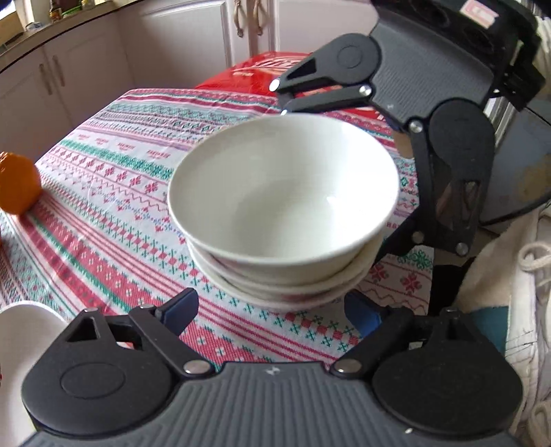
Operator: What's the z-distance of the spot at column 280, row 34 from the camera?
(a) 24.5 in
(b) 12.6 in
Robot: (a)
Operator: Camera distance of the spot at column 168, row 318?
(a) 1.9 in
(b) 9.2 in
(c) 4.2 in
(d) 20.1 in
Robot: (c)
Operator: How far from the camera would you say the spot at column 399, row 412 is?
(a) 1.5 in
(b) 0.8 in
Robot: (a)
